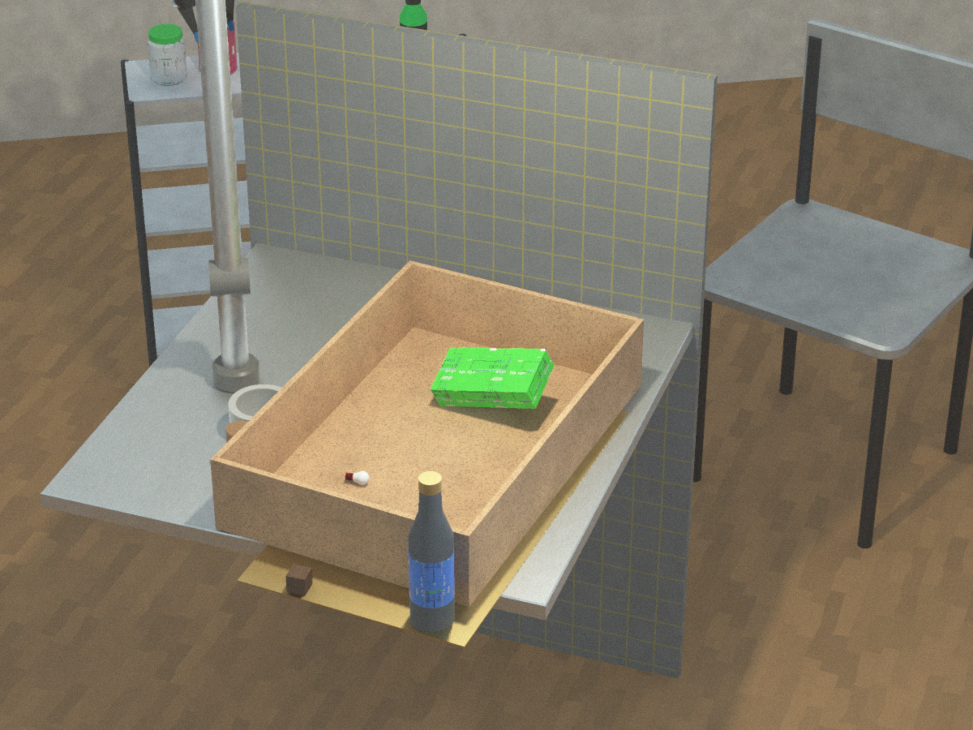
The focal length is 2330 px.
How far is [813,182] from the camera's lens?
18.719ft

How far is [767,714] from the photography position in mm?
4088

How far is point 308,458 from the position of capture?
11.283ft

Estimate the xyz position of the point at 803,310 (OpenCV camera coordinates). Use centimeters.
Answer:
(58.8, -10.2, 433.9)

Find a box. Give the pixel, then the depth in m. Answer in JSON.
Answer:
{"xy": [492, 377], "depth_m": 3.493}

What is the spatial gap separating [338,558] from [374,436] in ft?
1.020

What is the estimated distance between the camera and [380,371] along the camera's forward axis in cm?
363.5

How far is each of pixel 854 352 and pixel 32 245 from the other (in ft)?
6.279

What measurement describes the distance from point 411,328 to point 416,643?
765 millimetres

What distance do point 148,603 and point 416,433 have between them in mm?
1058

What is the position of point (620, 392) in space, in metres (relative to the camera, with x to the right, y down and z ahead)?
(0.203, 0.041, 3.525)

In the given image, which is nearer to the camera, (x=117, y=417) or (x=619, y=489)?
(x=117, y=417)

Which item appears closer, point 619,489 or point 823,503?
point 619,489

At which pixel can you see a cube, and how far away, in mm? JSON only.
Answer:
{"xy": [299, 579], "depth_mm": 3164}

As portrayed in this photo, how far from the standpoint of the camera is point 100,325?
515.5 cm

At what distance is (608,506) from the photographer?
401.8 centimetres

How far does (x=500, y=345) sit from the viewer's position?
3.681m

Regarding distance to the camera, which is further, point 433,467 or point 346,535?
point 433,467

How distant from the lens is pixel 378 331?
3621 mm
